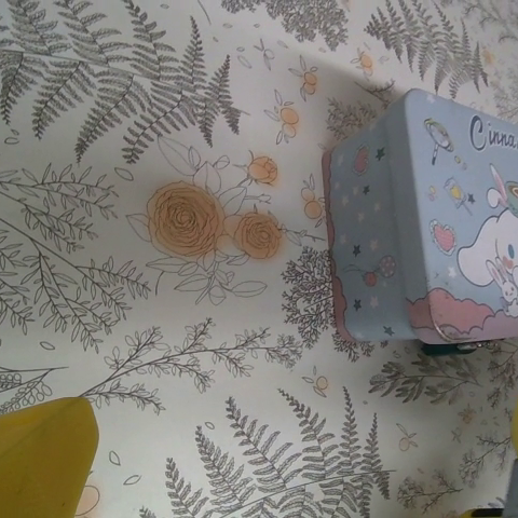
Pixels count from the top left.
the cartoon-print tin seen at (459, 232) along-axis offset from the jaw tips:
125 millimeters
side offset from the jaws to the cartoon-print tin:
right by 79 millimeters
